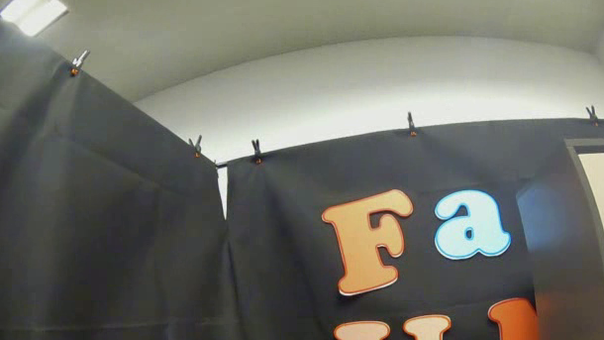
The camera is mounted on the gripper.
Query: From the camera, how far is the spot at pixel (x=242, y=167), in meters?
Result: 1.204 m
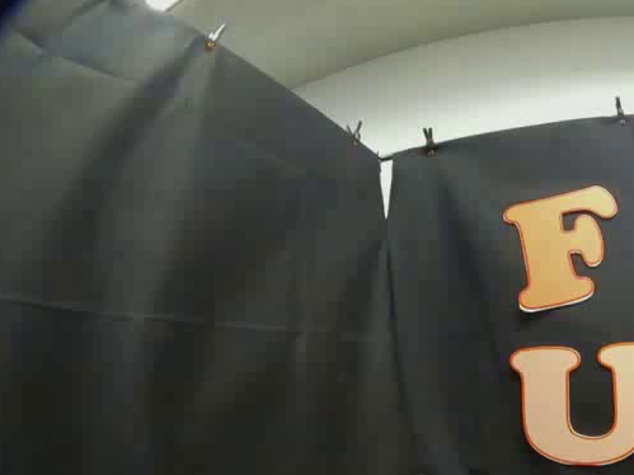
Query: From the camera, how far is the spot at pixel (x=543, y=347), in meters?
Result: 0.790 m
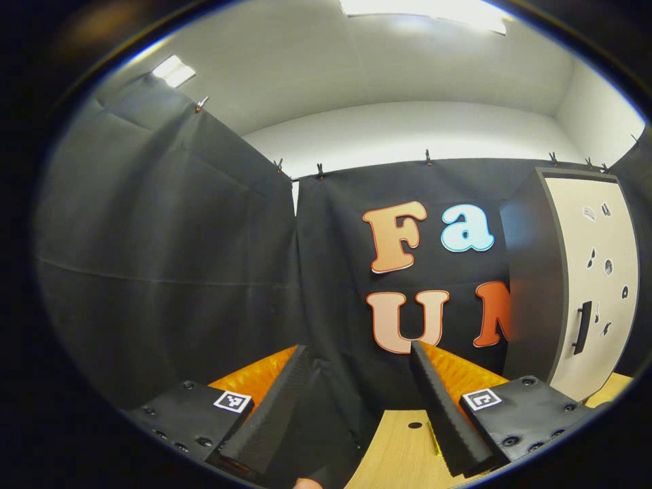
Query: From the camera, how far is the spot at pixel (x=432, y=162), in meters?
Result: 0.955 m
